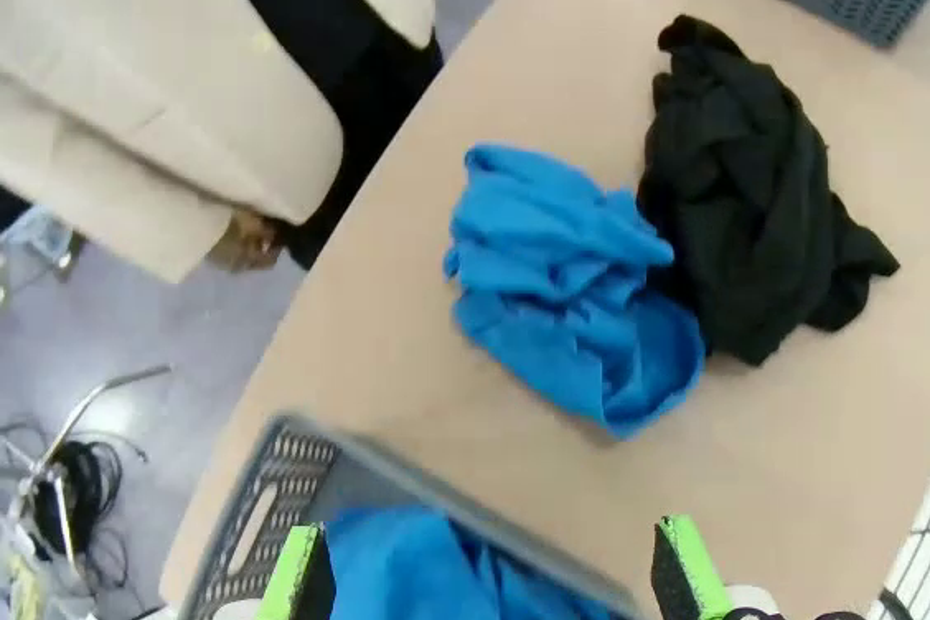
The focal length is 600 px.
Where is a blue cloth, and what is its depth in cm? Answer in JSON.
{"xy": [551, 254], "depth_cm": 39.0}
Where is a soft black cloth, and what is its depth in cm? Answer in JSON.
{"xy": [770, 254], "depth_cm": 41.0}
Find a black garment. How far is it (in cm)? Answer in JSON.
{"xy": [368, 73], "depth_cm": 58.5}
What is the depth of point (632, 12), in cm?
53.5
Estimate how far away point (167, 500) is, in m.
1.47
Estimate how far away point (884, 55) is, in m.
0.50
